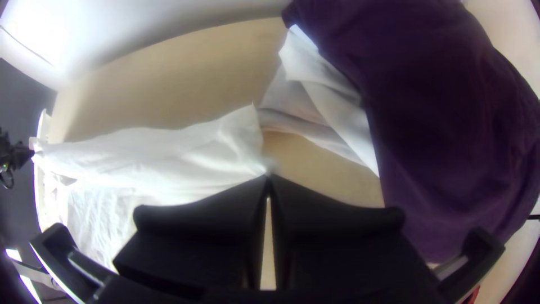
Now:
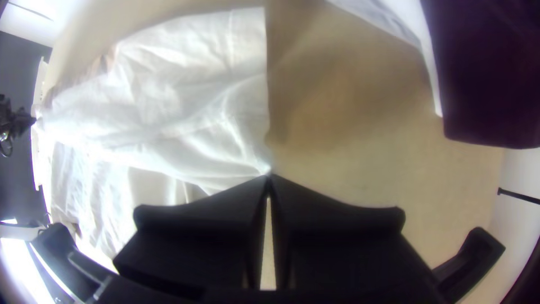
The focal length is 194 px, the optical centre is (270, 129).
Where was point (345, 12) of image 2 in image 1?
[320, 147]
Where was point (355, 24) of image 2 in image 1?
[329, 159]
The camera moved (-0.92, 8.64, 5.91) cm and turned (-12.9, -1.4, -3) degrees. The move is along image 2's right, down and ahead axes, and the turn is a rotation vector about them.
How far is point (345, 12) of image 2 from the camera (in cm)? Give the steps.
Match in image 1: (320, 147)
Lens distortion: too large to triangulate
Depth by eye ~ 14.7 cm
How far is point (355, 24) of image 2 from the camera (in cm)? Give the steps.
Match in image 1: (329, 159)
Lens distortion: too large to triangulate
Depth by eye ~ 14.5 cm
